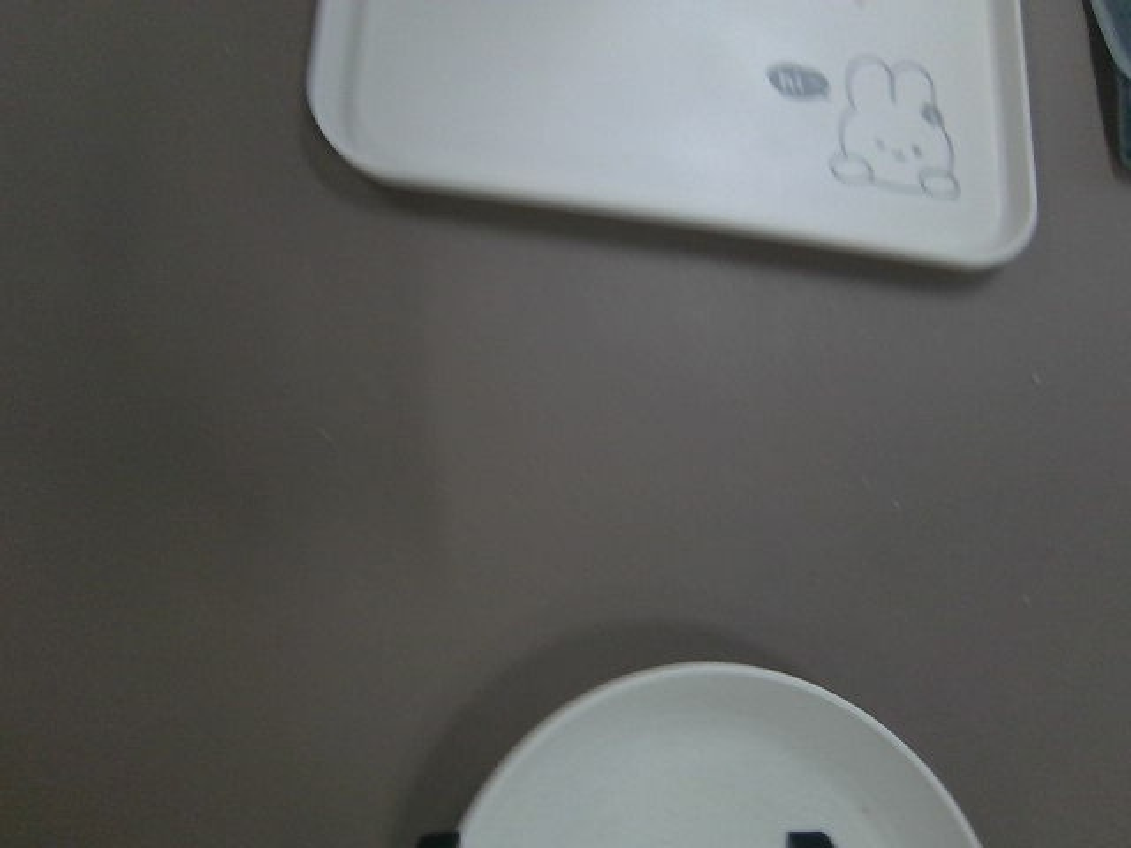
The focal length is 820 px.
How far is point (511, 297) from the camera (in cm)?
32.0
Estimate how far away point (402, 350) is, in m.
0.308
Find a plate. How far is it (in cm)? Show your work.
Position in the image: (850, 124)
Opposite edges: (326, 134), (1029, 134)
Size in pixels = 1029 − 326 = 703 px
Physical size ≈ 30.8 cm
Depth = focal length × physical size ÷ size in pixels = 820 × 30.8 ÷ 703 = 35.9 cm
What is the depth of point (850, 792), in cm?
28.6
